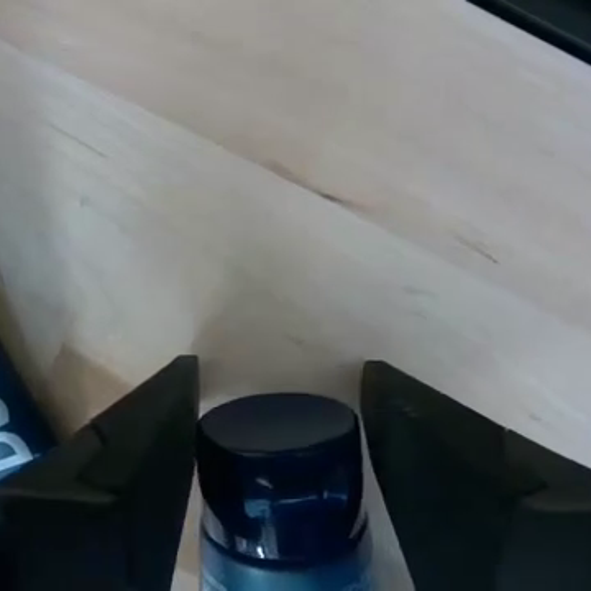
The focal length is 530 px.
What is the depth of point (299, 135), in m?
0.108
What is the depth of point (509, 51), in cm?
10.8
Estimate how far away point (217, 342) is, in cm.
10.8
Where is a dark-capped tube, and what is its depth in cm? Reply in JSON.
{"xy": [278, 483], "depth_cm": 8.0}
